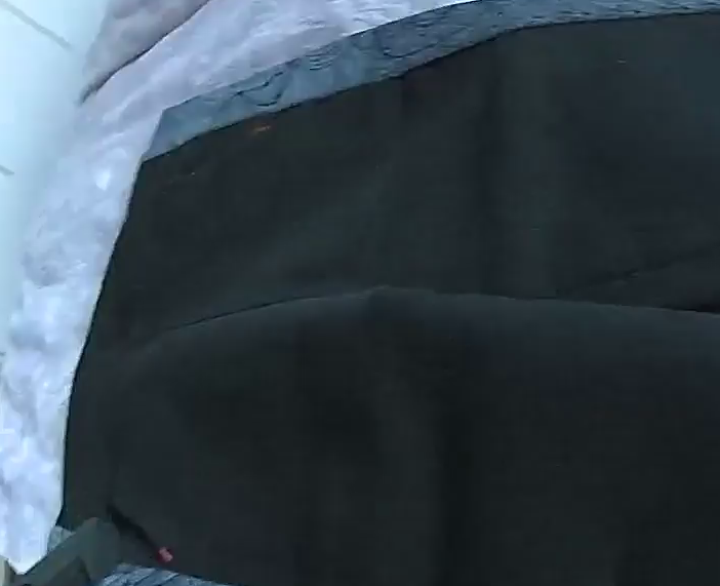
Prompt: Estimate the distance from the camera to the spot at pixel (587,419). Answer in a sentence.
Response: From the look of it, the spot at pixel (587,419) is 0.162 metres from the camera.

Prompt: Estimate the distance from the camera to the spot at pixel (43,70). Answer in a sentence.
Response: From the look of it, the spot at pixel (43,70) is 1.125 metres from the camera.

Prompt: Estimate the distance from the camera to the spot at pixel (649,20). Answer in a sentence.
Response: From the look of it, the spot at pixel (649,20) is 0.246 metres from the camera.

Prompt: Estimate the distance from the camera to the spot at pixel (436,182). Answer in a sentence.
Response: From the look of it, the spot at pixel (436,182) is 0.272 metres from the camera.

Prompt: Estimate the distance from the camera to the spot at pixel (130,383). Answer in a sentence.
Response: From the look of it, the spot at pixel (130,383) is 0.337 metres from the camera.

